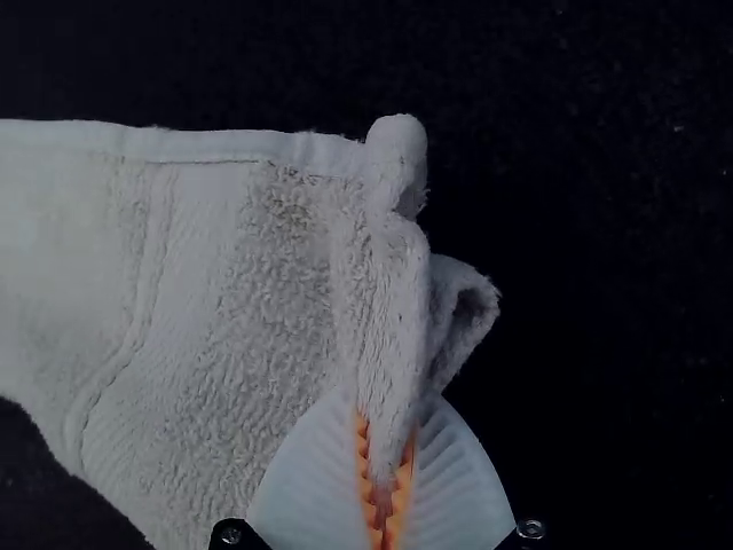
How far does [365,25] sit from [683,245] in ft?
0.312

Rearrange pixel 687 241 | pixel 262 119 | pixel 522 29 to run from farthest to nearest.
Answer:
pixel 262 119, pixel 522 29, pixel 687 241

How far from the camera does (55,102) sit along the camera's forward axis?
0.217 meters

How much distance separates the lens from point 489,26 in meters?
0.135

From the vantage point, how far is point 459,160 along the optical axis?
13.4 centimetres

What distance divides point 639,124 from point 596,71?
16mm

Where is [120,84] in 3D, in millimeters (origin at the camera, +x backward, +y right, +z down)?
(-196, -90, -71)

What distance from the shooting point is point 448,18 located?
140 mm

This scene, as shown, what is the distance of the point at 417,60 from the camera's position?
5.62 inches

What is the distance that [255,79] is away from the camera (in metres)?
0.165

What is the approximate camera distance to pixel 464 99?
136 millimetres

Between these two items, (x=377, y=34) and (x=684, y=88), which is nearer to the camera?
(x=684, y=88)

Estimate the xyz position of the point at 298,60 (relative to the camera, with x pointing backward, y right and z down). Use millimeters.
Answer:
(-159, -20, -60)

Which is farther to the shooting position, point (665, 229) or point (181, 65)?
point (181, 65)

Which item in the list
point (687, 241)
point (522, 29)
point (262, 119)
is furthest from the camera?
point (262, 119)

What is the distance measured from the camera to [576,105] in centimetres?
12.4

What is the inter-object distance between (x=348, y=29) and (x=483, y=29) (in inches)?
1.47

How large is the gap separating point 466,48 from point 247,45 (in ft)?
0.222

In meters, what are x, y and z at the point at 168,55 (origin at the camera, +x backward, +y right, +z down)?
(-0.185, -0.068, -0.076)

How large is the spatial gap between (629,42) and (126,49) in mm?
169

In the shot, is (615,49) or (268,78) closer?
(615,49)

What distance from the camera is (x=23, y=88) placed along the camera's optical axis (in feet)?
0.775

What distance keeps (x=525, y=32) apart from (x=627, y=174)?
0.136 feet
